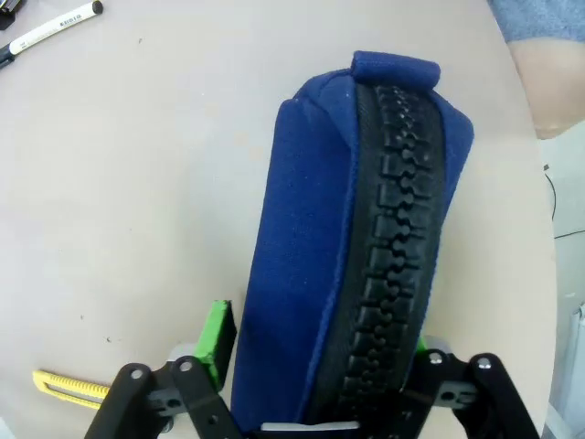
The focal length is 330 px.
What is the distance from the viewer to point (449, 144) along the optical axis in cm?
8.8

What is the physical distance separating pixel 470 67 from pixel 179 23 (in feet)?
0.557

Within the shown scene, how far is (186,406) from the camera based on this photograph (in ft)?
0.257

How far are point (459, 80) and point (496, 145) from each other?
4.3 cm

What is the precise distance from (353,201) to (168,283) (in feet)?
0.474

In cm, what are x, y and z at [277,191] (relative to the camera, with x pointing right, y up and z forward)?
(-0.6, 1.3, 12.9)

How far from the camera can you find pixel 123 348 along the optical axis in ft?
0.652

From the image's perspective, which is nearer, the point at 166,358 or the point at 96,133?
the point at 96,133

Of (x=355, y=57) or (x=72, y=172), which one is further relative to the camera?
(x=72, y=172)

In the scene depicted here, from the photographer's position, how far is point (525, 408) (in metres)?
0.064

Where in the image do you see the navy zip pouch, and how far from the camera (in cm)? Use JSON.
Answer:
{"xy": [303, 229], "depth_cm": 10.6}

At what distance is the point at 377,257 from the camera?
8.3 cm

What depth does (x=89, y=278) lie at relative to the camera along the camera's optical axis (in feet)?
0.628

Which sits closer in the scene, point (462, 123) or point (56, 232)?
point (462, 123)

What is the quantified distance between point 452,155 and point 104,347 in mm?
241

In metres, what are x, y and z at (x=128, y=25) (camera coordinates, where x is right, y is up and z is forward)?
(-0.103, 0.125, 0.161)

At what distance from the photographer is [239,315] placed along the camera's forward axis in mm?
186

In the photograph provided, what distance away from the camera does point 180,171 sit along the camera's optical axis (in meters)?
0.175
